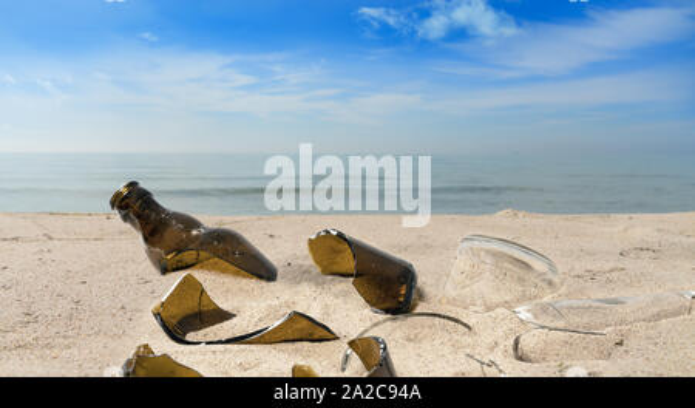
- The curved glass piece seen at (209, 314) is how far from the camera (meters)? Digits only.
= 0.50
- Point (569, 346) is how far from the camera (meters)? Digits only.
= 0.44
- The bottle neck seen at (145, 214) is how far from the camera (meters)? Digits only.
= 0.55
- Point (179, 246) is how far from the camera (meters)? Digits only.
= 0.57
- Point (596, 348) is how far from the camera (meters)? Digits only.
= 0.44
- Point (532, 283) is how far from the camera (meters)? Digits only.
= 0.54
